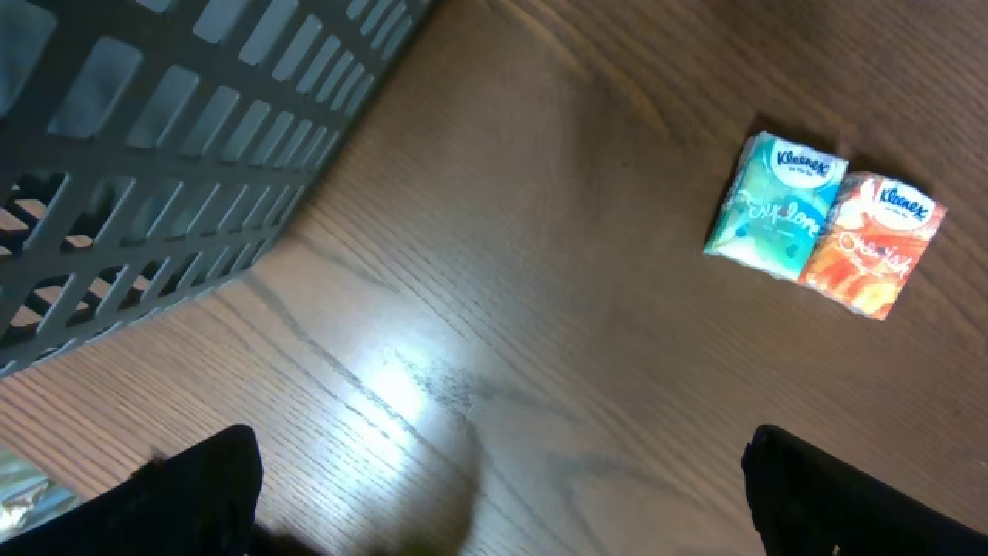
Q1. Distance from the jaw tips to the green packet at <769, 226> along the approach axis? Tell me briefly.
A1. Something like 19.8 cm.

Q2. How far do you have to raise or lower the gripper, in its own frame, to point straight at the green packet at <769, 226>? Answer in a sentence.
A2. You'd move 2.6 cm down.

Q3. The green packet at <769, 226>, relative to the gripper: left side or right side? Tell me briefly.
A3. The green packet at <769, 226>? right.

